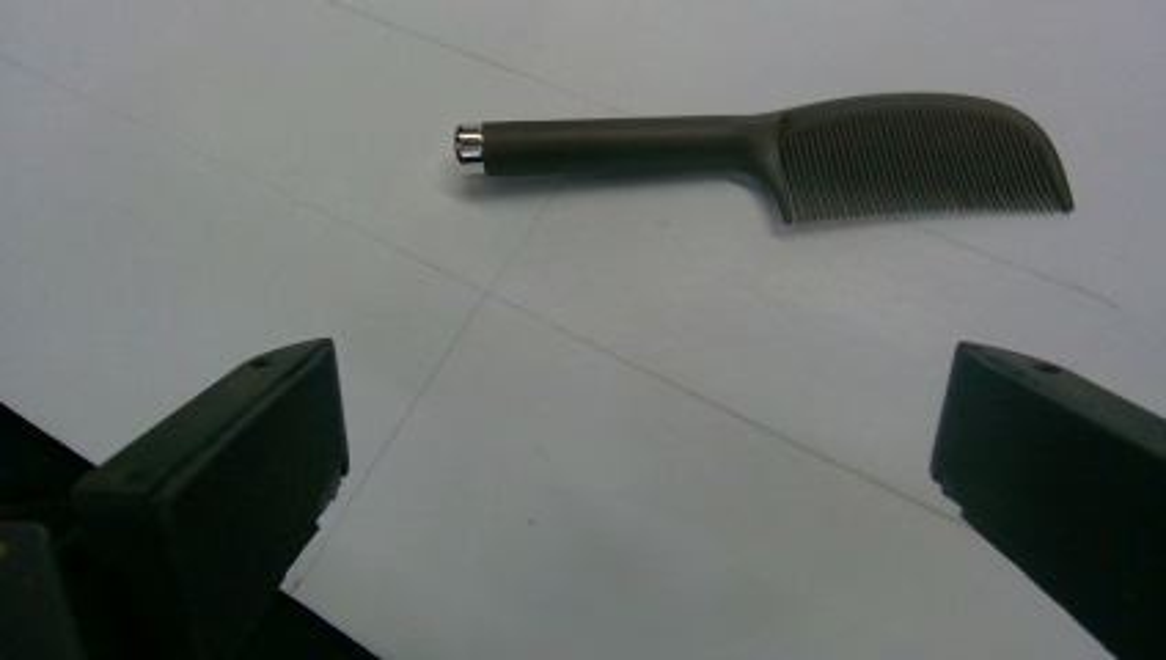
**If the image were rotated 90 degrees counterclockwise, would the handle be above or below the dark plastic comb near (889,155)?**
Below.

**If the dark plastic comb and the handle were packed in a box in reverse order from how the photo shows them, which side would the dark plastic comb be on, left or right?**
Left.

